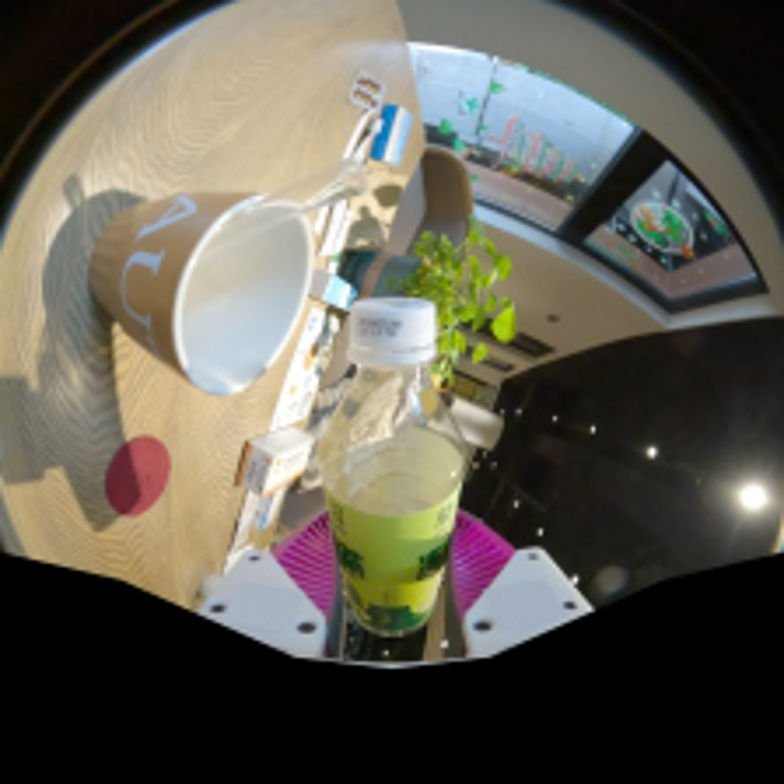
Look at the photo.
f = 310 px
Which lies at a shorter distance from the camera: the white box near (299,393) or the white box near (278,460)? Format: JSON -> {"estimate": "white box near (278,460)"}
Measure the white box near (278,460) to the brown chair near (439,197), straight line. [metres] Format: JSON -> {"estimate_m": 1.359}
